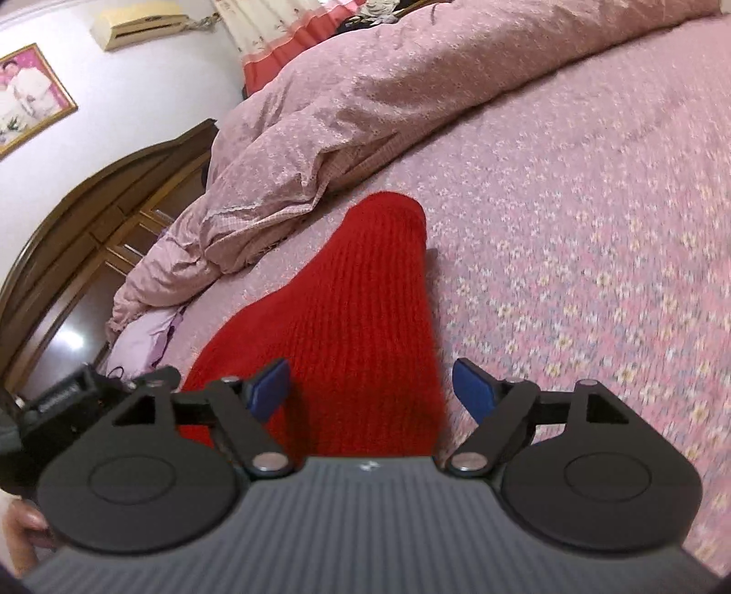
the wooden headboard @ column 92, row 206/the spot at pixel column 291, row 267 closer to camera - The spot at pixel column 291, row 267
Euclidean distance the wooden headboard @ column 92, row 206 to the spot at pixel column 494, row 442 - 1673 mm
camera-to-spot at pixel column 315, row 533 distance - 40 mm
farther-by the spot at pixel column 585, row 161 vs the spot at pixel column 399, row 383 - 117 mm
